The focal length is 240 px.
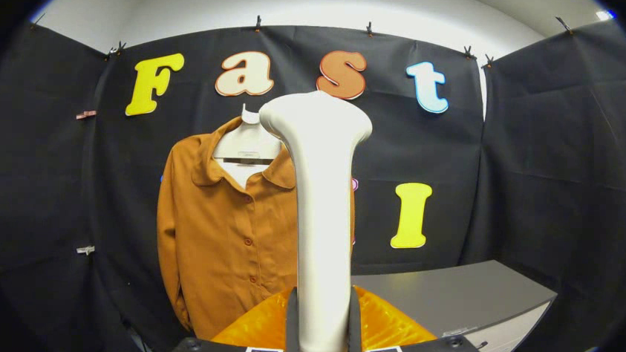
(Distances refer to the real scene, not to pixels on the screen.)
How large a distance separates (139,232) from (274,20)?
122.7 centimetres

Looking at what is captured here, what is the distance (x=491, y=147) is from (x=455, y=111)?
0.841ft

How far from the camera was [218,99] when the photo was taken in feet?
2.855

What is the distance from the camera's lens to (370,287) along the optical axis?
1.728ft

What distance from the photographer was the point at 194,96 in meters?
0.863

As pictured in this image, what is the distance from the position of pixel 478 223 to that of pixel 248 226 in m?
1.012

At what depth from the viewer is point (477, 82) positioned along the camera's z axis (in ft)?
3.063

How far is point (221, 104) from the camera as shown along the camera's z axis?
0.871 m

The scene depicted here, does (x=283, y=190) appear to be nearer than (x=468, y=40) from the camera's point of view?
Yes

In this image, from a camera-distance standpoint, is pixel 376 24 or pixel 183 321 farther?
pixel 376 24

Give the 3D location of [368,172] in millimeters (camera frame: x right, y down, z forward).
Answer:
(213, -16, 917)

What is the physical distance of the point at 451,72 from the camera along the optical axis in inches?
36.29

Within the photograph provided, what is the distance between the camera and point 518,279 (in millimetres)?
415

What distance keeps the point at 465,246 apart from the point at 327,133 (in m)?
1.175

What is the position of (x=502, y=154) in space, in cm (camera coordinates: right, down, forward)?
(82.5, -11.7, 82.6)

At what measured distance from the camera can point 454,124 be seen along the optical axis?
3.042 feet

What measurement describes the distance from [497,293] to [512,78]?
1.036m

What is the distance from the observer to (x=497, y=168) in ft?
2.798

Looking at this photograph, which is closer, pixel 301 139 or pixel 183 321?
pixel 301 139

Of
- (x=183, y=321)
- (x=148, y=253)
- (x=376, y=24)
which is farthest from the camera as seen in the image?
(x=376, y=24)

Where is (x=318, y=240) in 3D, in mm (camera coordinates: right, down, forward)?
(3, 37, 118)

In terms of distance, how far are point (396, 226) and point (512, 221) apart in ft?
1.678

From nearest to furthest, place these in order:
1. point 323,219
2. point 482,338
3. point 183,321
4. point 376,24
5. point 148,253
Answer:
point 323,219 → point 482,338 → point 183,321 → point 148,253 → point 376,24
